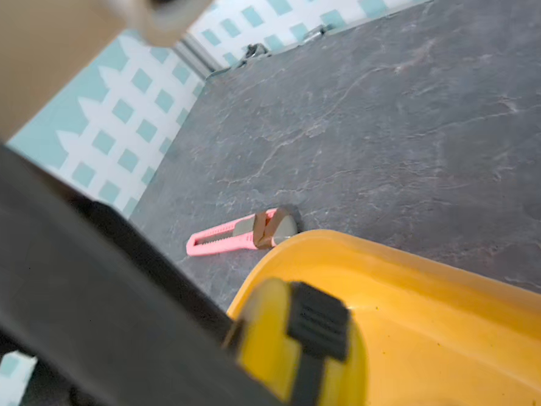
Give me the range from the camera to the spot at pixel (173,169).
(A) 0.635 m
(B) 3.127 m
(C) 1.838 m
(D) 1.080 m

A

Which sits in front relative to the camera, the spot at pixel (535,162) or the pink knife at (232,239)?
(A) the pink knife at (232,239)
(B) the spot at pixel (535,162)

B

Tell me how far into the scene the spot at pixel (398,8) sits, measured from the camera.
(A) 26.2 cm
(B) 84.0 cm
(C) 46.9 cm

C

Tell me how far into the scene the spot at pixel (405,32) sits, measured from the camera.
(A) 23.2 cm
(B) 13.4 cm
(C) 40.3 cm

C

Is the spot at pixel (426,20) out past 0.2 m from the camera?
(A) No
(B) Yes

B

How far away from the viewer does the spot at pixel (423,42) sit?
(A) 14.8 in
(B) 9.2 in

A

